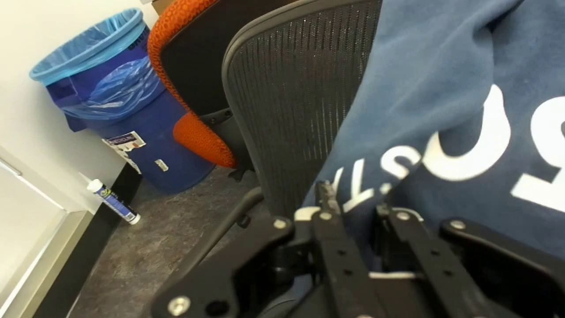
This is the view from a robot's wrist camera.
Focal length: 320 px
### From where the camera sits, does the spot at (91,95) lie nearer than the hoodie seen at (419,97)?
No

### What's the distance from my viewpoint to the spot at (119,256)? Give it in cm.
163 cm

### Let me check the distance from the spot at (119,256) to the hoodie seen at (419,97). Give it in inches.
71 in

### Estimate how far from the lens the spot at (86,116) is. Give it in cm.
138 cm

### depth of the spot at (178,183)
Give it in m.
1.74 m

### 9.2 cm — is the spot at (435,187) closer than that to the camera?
No

